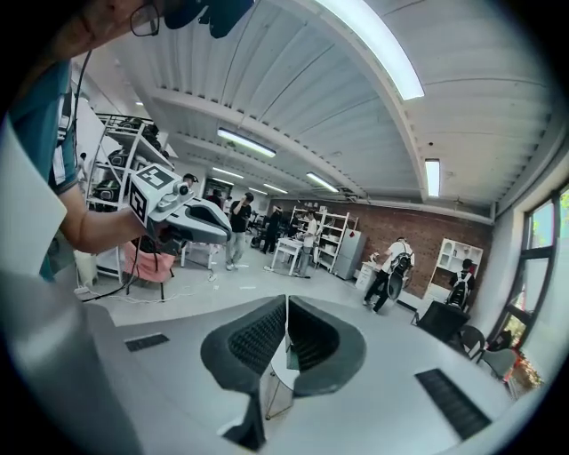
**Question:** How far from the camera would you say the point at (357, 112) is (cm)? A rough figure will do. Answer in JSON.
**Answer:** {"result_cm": 169}

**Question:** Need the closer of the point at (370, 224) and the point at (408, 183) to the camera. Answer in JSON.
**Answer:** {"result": "point at (408, 183)"}

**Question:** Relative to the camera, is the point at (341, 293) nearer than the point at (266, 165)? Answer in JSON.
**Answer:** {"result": true}

